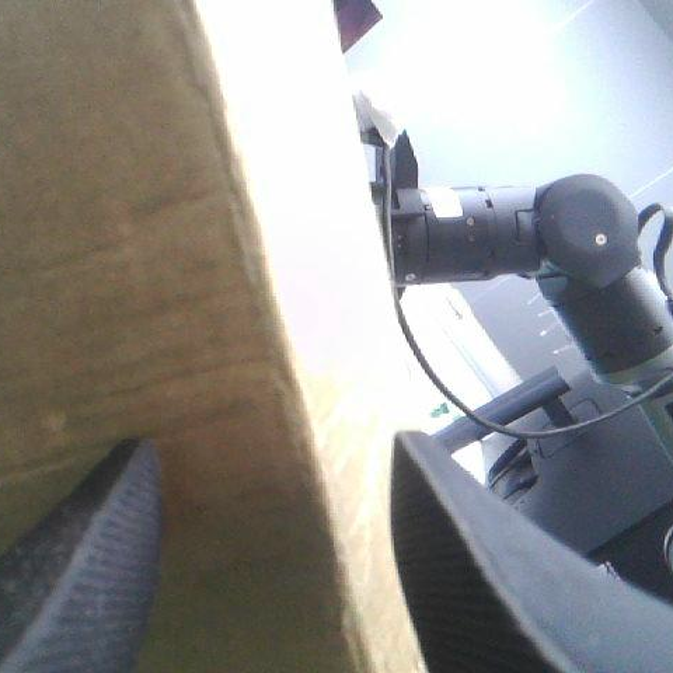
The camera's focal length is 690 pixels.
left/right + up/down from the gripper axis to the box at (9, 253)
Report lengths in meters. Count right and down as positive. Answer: (-0.043, -0.039)
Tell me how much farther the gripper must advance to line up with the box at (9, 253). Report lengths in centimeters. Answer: 0.8
